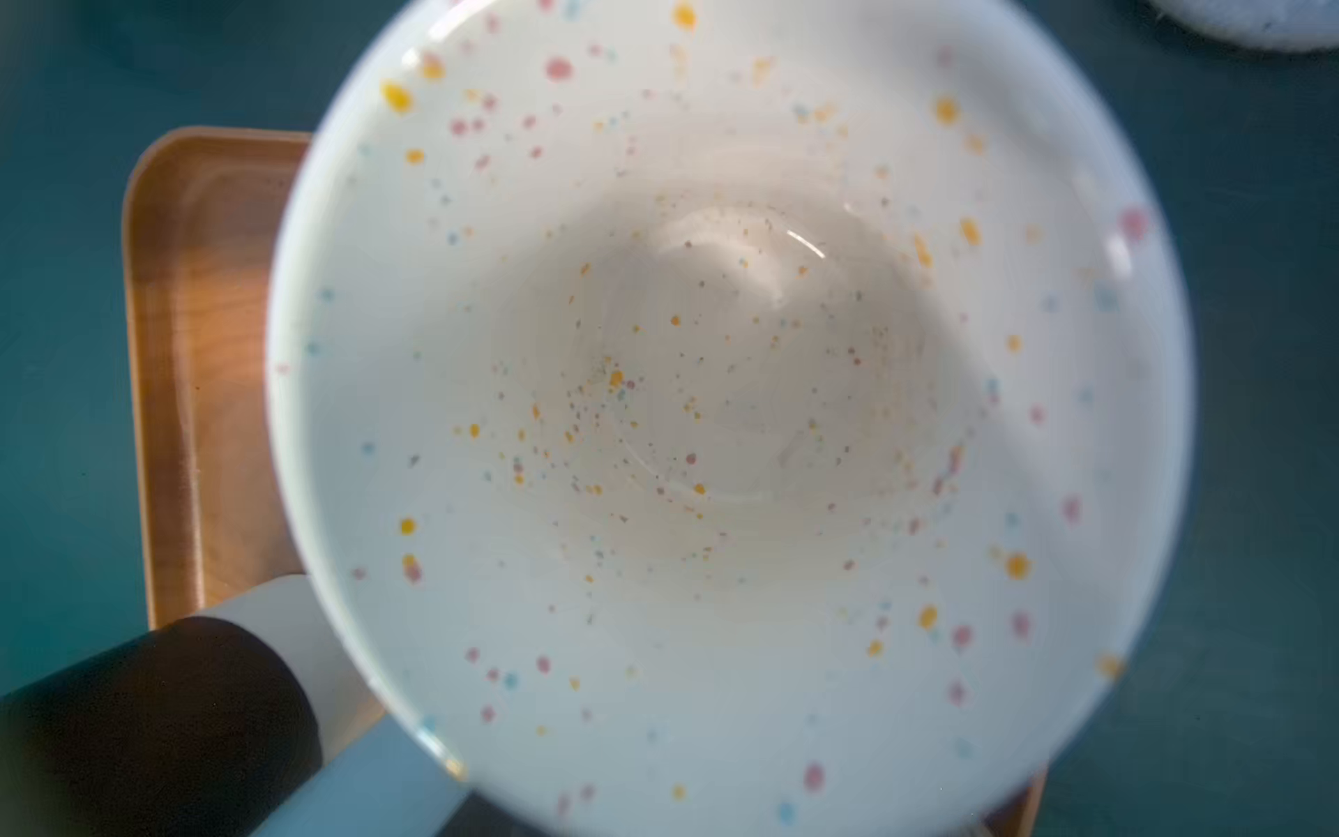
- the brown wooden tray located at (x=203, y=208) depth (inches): 6.7
